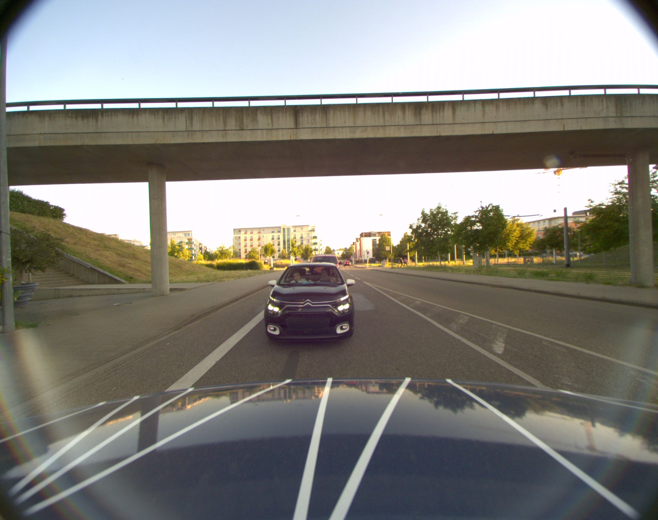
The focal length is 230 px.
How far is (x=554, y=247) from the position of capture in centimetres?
2880

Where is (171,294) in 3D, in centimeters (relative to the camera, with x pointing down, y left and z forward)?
(151, 754, 1100)

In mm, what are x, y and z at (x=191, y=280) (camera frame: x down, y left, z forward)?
(1362, 10562, 17541)

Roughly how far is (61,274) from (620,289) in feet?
94.6

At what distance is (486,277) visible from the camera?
1640 centimetres

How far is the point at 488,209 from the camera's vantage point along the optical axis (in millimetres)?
19657

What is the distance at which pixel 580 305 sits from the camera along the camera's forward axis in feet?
25.7

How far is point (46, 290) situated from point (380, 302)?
15.9 m

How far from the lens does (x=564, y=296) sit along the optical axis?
8959 millimetres

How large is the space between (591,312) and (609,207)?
24.3 meters

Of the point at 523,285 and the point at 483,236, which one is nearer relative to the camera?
the point at 523,285

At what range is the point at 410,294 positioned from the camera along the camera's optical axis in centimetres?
1035

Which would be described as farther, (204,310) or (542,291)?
(542,291)

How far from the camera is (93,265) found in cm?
1494

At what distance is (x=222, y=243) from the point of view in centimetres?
7060

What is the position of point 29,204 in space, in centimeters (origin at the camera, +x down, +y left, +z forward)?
(-452, 2355, 1812)

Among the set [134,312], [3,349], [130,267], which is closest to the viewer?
[3,349]

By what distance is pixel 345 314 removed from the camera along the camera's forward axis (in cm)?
407

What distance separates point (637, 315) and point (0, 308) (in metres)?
15.9

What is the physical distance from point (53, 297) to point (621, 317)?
21789 mm

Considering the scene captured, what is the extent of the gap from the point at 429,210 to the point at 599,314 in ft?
76.3

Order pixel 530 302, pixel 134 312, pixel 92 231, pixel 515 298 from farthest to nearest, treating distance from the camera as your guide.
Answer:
1. pixel 92 231
2. pixel 515 298
3. pixel 530 302
4. pixel 134 312

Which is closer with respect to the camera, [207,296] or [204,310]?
[204,310]
